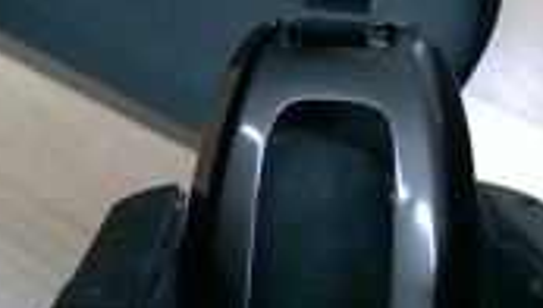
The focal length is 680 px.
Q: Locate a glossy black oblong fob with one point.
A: (327,136)
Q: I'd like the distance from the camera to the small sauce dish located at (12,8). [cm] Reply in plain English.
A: I can't find the small sauce dish in this picture.
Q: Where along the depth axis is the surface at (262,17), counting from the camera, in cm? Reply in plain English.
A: Estimated at 30.8 centimeters.
